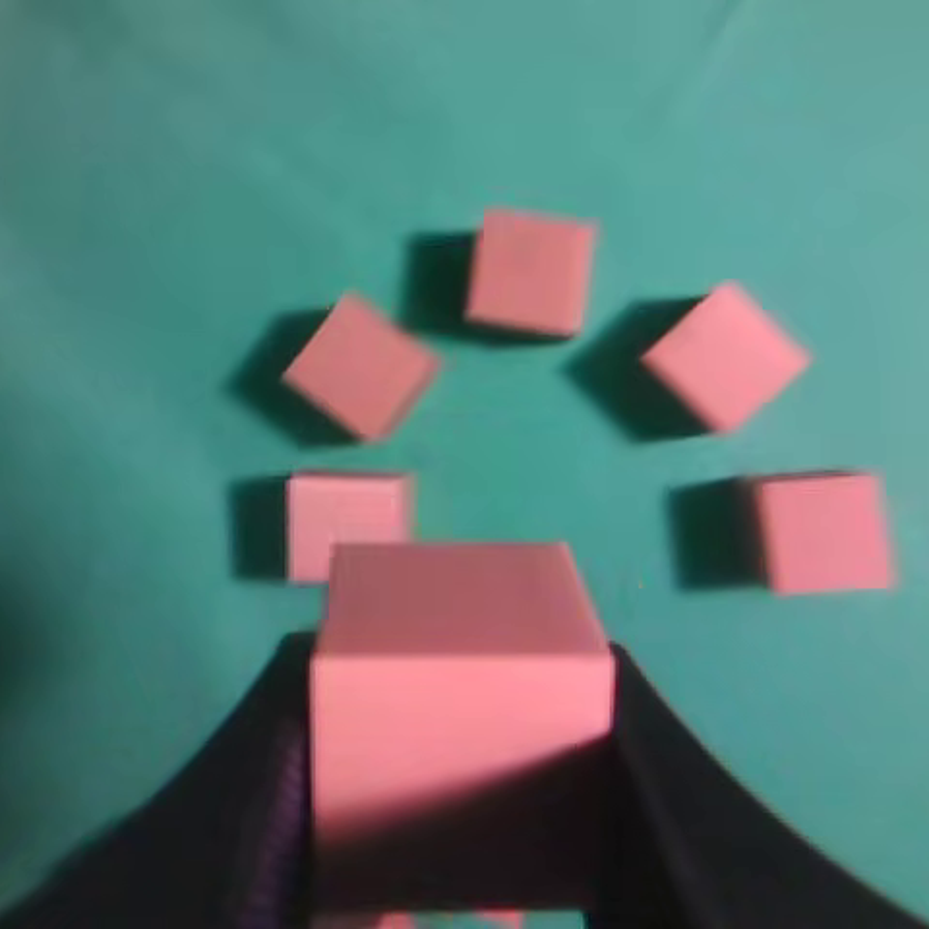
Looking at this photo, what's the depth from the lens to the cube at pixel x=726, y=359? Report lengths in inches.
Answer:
It's 9.8in away.
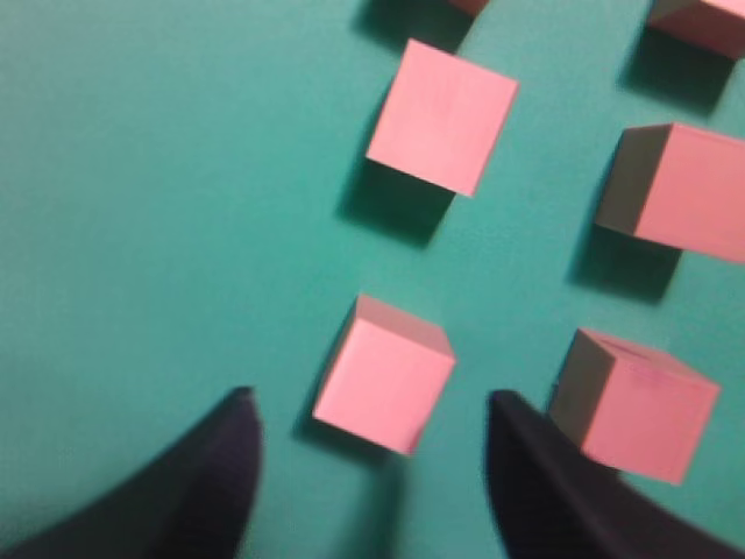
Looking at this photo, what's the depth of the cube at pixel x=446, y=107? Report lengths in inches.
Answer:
It's 5.4in away.
